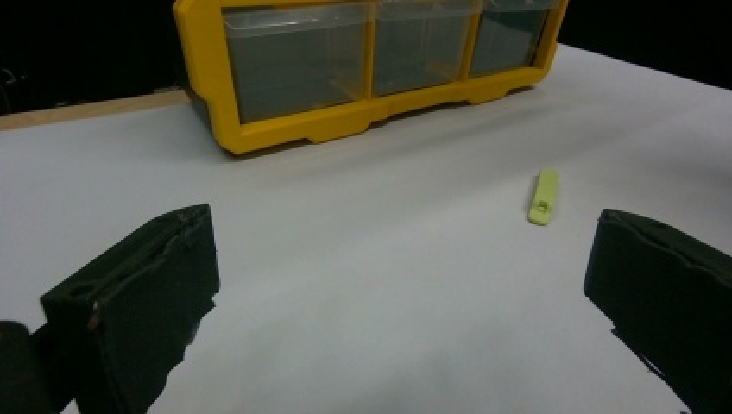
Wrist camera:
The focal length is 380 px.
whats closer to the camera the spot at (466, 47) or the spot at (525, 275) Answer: In the depth comparison of the spot at (466, 47) and the spot at (525, 275), the closer one is the spot at (525, 275).
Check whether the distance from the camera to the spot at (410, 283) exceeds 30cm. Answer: no
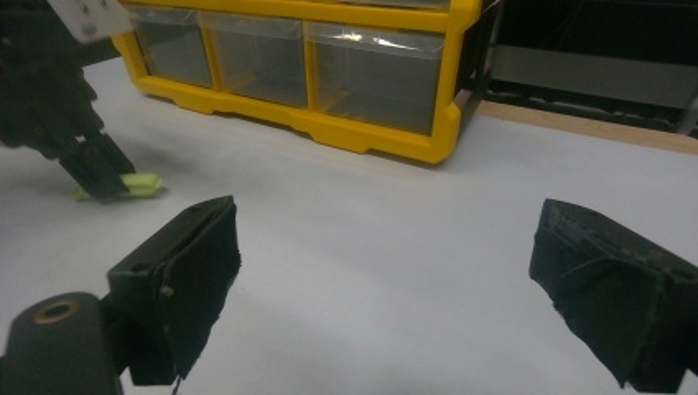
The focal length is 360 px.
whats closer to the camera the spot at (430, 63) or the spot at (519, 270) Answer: In the depth comparison of the spot at (430, 63) and the spot at (519, 270), the closer one is the spot at (519, 270).
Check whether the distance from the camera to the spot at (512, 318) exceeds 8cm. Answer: yes
